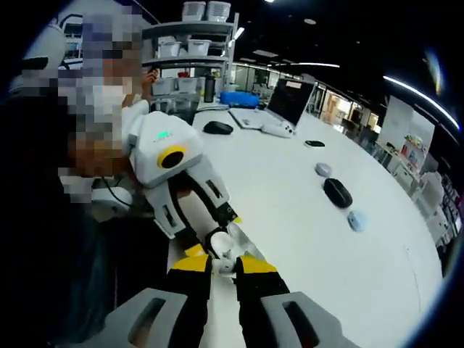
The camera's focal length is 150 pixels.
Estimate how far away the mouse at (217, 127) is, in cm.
51.4
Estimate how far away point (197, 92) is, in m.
1.84
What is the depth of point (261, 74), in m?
4.91
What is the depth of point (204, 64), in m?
2.19
